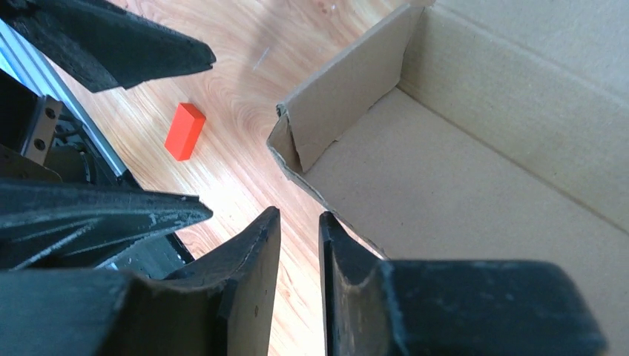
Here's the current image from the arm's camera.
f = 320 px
Would pushing the small orange block near <188, 120> toward the gripper mean moving it leftward in the camera's view?
no
If you cut the photo in half but wanted to keep the part of the box near <451, 135>, which half would you keep, left or right?
right
To bring the small orange block near <188, 120> to the middle of the view, should the image content be dragged left or right?
right
